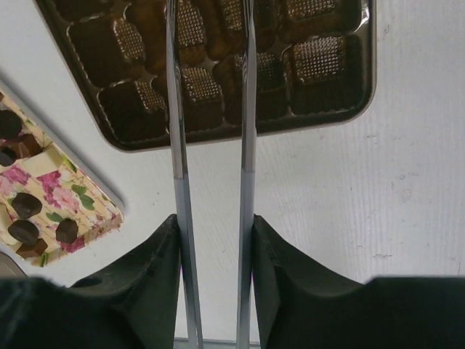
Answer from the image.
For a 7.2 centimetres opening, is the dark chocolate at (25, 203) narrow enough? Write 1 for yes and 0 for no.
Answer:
1
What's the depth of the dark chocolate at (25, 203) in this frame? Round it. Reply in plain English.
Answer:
Looking through the camera, the dark chocolate at (25, 203) is about 36 centimetres away.
